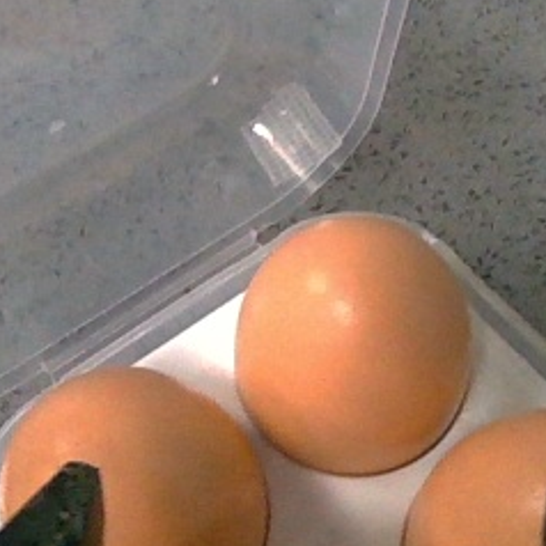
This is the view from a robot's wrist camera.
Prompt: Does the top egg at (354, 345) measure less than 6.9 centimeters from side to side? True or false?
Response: True.

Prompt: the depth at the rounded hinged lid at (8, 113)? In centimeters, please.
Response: 24.3 centimeters.

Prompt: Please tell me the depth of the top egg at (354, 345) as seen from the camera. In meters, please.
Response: 0.145 meters.

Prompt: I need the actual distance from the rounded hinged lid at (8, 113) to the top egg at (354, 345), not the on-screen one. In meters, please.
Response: 0.138 meters.

